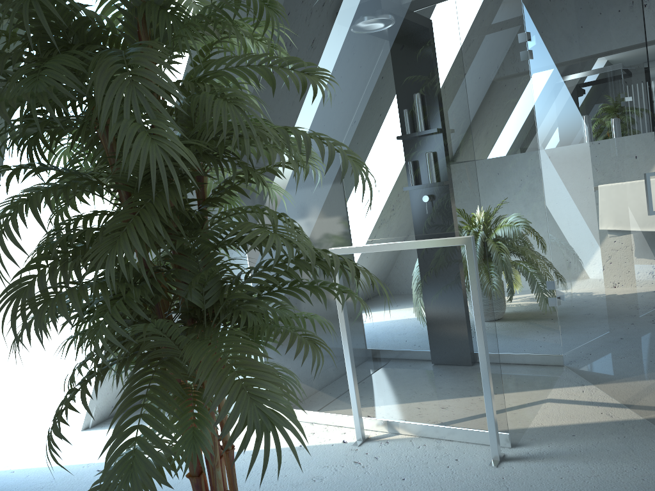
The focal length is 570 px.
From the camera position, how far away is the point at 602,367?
8.58ft

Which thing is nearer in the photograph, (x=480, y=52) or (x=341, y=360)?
(x=341, y=360)

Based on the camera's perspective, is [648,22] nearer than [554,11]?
No

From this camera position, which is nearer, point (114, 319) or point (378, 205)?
point (114, 319)

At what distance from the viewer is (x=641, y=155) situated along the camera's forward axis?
6.77 feet

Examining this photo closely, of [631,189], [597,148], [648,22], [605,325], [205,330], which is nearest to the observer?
[205,330]

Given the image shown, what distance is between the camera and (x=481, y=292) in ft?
7.24

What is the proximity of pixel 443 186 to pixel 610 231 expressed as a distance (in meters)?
0.76

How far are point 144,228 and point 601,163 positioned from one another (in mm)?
1965

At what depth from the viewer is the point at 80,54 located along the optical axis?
1130 mm

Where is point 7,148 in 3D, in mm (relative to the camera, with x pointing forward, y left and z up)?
(1381, 779, 237)

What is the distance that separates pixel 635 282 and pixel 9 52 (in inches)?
87.7

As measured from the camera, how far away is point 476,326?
6.90ft

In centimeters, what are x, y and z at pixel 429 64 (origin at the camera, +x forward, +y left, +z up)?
(219, -39, 70)

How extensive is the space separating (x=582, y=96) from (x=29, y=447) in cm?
319

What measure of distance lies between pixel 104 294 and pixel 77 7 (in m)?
0.53

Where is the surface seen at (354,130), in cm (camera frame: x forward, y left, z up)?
(241, -12, 49)

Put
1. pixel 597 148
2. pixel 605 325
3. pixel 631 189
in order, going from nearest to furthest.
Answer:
pixel 631 189 → pixel 597 148 → pixel 605 325

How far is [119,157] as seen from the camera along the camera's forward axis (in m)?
1.26

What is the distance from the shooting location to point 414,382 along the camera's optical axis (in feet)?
7.97

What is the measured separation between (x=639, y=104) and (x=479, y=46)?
121 centimetres

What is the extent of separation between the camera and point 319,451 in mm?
2454

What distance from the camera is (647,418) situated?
2.29m
